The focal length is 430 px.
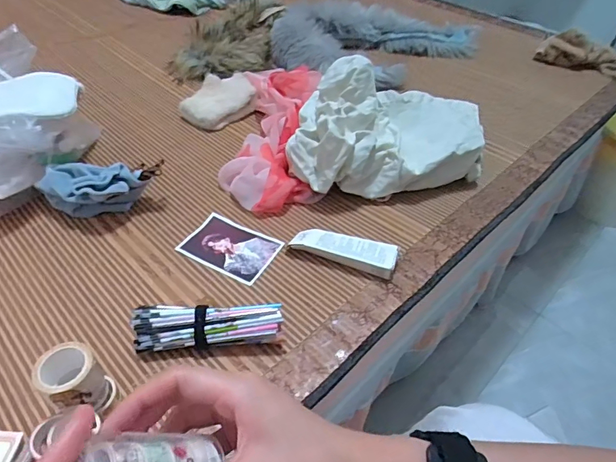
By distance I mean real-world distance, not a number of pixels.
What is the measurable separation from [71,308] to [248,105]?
44.2 centimetres

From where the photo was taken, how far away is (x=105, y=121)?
0.708m

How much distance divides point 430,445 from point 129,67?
2.851ft

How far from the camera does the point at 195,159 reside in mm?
653

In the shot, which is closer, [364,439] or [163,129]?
[364,439]

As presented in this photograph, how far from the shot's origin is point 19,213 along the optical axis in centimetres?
53.9

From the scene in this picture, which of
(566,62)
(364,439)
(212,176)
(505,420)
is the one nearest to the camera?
(364,439)

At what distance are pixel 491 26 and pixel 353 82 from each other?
38.68 inches

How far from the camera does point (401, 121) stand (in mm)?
651

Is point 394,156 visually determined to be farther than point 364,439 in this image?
Yes

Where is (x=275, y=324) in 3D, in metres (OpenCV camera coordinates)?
(-0.031, 0.088, 0.404)

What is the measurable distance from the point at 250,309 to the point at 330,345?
8.5cm

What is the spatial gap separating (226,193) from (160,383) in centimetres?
38.2

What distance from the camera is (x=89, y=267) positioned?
487mm

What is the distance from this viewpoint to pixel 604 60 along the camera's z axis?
109.7 centimetres

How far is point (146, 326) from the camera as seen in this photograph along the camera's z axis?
393 mm

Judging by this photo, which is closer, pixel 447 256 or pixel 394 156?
pixel 447 256

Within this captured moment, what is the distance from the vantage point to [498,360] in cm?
100.4

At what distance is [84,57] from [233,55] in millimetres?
319

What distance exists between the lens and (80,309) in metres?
0.445

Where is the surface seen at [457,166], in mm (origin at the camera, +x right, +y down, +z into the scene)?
(206, -89, 595)

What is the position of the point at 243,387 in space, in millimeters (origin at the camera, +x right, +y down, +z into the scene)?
(-35, 86, 238)

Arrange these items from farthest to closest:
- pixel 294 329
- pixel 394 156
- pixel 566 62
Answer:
pixel 566 62, pixel 394 156, pixel 294 329
